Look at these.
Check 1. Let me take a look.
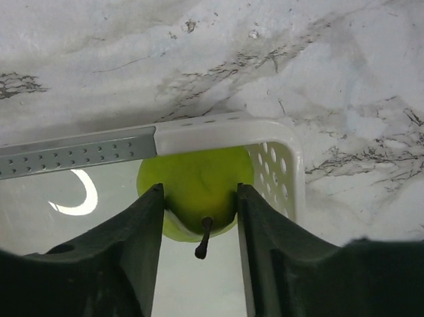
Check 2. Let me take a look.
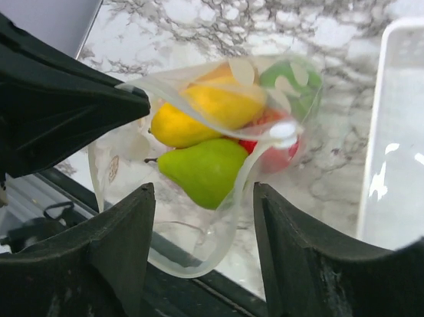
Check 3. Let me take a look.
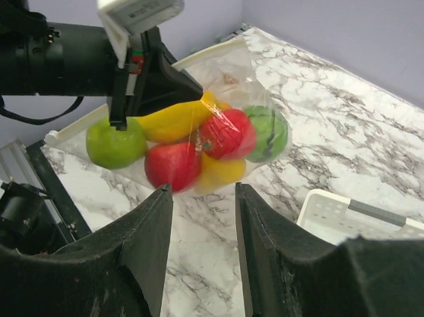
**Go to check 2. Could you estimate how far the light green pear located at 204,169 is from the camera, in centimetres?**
About 26.9 centimeters

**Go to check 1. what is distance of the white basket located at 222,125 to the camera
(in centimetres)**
About 12.9 centimeters

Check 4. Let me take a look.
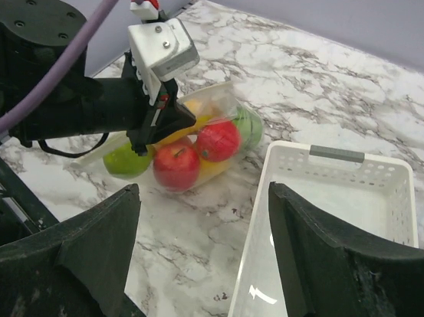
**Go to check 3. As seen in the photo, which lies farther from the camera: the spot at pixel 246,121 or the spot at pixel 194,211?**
The spot at pixel 194,211

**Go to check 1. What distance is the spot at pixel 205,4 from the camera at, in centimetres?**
About 18.5 centimeters

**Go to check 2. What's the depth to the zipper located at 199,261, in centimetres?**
About 42.8 centimeters

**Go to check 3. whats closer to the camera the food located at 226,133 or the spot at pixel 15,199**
The food located at 226,133

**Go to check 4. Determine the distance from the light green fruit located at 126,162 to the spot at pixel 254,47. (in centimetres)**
About 51.1 centimeters

